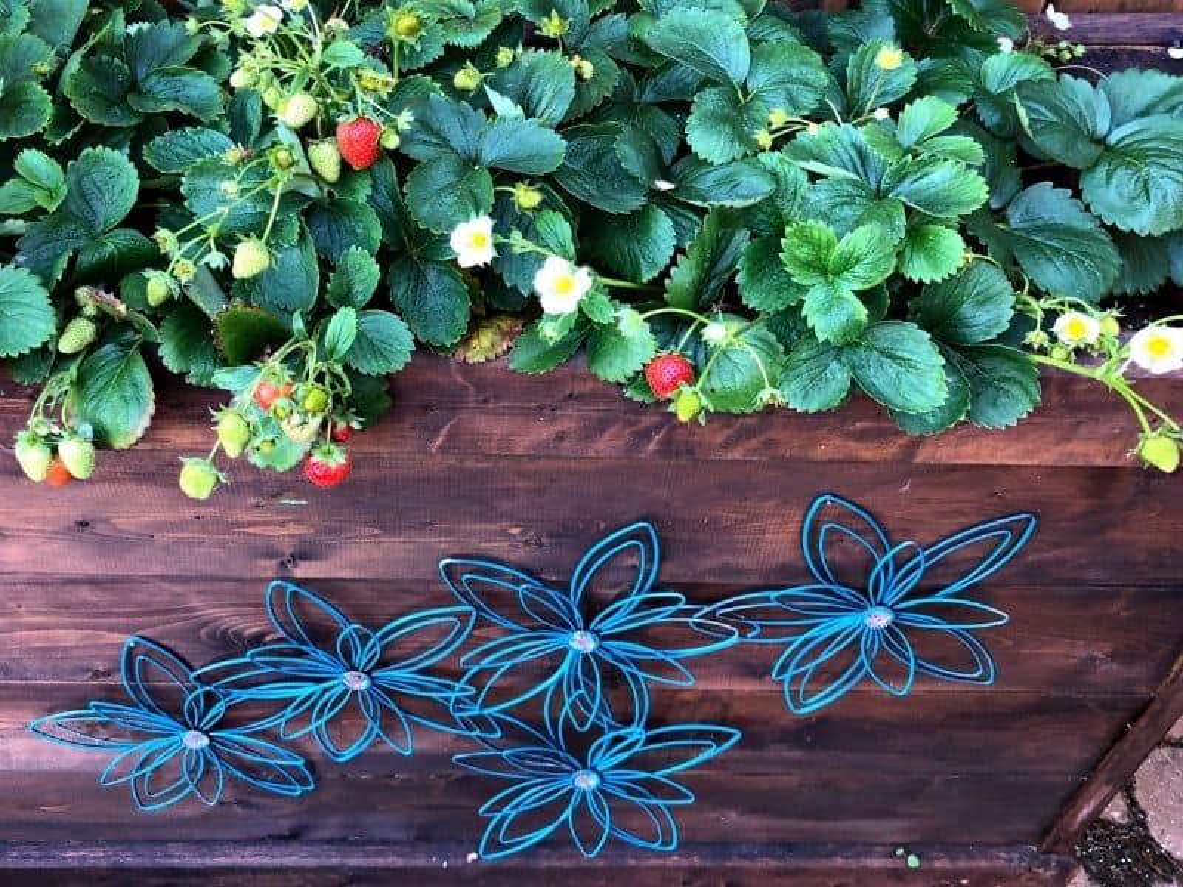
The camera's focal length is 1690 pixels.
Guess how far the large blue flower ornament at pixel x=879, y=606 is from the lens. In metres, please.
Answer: 1.113 metres.
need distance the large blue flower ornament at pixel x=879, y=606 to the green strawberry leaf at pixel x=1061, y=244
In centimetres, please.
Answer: 26.8 centimetres.
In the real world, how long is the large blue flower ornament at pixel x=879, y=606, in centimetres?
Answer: 21.8 centimetres.
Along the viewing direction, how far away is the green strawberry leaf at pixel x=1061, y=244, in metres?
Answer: 0.996 metres.
